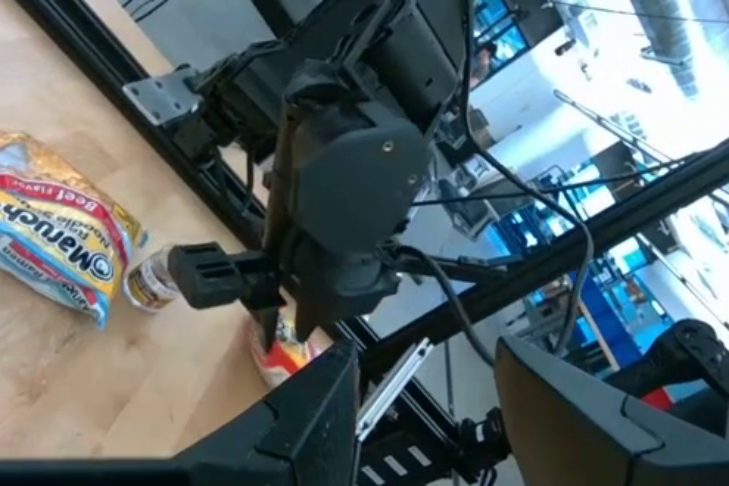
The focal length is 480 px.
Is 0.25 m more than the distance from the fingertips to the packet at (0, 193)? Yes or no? no
